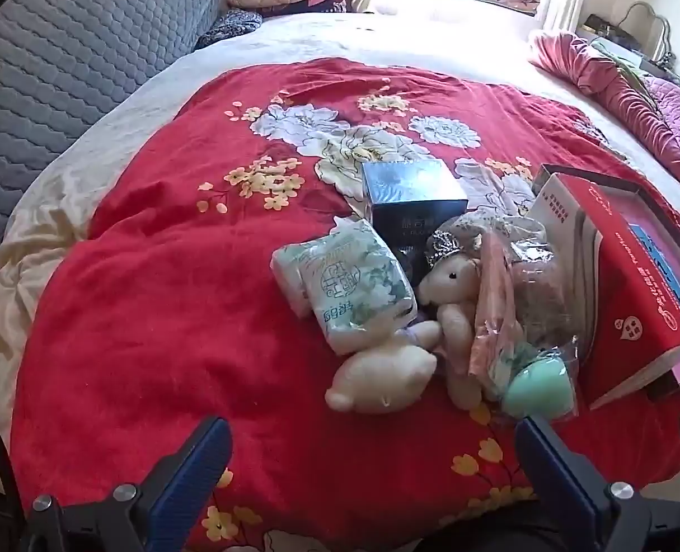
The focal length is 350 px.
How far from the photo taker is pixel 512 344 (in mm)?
182

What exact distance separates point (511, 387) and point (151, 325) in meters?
0.260

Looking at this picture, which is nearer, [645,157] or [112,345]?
[112,345]

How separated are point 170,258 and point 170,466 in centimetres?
23.5

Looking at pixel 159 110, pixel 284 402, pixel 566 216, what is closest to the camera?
pixel 284 402

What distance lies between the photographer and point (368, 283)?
19.8 cm

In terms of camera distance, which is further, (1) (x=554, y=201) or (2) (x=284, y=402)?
(1) (x=554, y=201)

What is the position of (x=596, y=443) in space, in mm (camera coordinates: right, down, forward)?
(190, 120, 179)

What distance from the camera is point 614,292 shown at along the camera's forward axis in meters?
0.180

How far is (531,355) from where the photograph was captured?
0.193 m

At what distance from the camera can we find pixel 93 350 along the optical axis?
21.6 centimetres

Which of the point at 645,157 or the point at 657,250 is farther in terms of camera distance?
the point at 645,157

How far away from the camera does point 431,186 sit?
25.9 centimetres

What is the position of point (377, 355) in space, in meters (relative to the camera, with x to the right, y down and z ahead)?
(0.020, 0.042, 0.177)

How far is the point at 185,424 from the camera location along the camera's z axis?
19.4cm

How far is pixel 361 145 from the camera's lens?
16.65 inches

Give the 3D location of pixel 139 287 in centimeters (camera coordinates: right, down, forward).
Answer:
(-17.1, 0.4, 25.7)

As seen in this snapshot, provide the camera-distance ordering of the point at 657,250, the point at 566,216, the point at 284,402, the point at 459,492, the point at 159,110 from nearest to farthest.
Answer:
the point at 459,492 → the point at 284,402 → the point at 566,216 → the point at 657,250 → the point at 159,110

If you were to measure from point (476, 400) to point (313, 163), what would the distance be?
305 millimetres

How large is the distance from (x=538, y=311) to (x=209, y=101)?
0.574 m

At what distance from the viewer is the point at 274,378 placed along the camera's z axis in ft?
0.707

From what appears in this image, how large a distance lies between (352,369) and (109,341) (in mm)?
195

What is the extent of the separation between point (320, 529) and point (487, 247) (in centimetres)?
19.8
